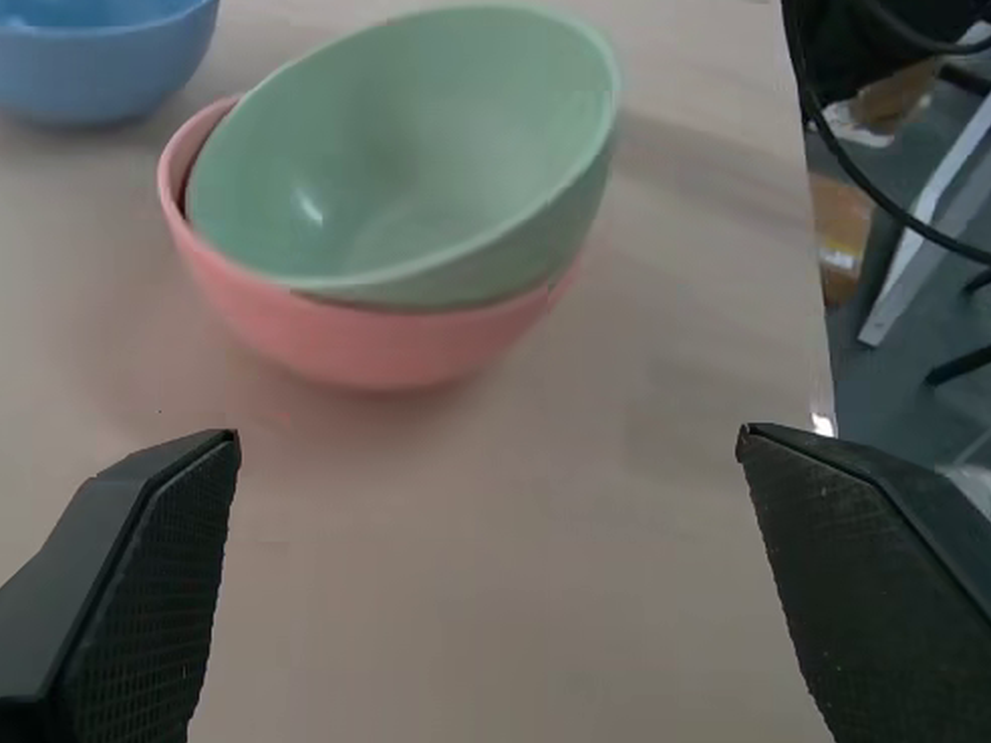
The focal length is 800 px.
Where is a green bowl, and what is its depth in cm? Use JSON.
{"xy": [415, 168], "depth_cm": 29.4}
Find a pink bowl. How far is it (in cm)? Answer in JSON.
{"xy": [359, 349], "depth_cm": 20.9}
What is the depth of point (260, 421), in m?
0.240
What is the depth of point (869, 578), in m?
0.074
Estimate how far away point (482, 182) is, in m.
0.285
